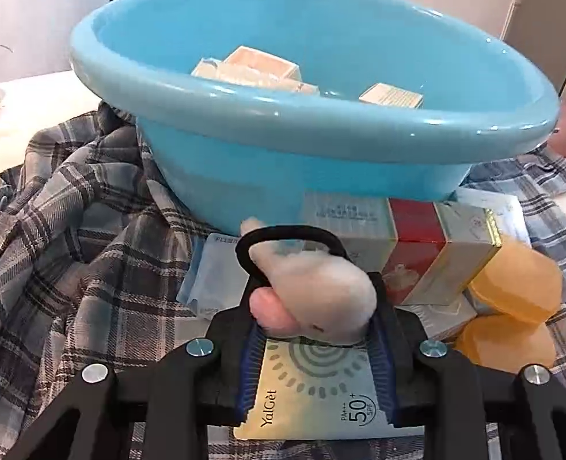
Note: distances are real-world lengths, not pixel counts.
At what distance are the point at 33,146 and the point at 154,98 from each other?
192 mm

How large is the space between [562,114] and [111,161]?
48.3 cm

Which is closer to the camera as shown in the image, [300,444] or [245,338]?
[245,338]

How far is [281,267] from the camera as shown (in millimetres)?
95

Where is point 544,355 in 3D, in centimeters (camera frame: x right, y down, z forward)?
(14.5, 7.7, 15.1)

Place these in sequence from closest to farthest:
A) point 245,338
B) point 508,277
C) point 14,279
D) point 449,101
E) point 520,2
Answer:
point 245,338 → point 14,279 → point 508,277 → point 449,101 → point 520,2

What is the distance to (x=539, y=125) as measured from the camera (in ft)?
0.343

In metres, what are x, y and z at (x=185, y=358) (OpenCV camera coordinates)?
(-0.023, 0.030, 0.076)

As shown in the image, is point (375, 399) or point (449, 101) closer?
point (375, 399)

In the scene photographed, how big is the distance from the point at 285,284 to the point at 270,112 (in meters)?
0.045

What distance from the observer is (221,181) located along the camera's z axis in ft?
0.504

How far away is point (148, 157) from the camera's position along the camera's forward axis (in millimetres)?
216

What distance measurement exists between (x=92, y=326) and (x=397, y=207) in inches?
5.81

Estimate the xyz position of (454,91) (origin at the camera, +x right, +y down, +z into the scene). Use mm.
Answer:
(140, -111, 249)

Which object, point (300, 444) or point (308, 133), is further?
point (300, 444)

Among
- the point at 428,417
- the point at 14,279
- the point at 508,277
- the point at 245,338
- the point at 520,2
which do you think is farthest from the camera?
the point at 520,2

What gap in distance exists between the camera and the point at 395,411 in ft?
0.215

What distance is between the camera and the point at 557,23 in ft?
3.361

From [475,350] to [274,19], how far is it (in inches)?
12.55

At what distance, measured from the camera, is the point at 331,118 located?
3.46 inches

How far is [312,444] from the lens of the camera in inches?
5.37

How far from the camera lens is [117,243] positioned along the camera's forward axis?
17.9 cm

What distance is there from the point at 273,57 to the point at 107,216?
15.2 centimetres
